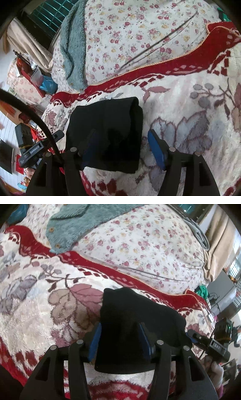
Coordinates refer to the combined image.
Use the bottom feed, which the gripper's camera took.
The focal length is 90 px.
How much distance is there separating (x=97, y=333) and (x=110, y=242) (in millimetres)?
405

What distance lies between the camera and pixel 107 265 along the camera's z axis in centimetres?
40.8

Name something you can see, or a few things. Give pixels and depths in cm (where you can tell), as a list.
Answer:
- teal fleece garment (72, 226)
- flowered sheet (142, 246): 39.8 cm
- black pants (135, 324)

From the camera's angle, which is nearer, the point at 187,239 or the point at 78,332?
the point at 78,332

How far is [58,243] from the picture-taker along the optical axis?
29.7 centimetres

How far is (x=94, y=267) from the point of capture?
0.337m

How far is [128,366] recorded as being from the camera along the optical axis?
4.36 inches

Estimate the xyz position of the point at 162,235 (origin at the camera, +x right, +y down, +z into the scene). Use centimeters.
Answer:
(24.6, -38.0, 38.2)

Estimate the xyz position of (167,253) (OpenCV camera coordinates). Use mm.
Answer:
(292, -300, 447)

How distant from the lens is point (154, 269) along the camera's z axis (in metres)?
0.442

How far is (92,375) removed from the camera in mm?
117

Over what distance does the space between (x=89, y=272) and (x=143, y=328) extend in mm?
263

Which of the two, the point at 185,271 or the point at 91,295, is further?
the point at 185,271

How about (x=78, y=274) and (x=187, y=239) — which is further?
(x=187, y=239)

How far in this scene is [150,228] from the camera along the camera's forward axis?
0.356m

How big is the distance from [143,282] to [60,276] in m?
0.394

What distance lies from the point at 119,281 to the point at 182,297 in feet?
1.453

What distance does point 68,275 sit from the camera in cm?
22.9
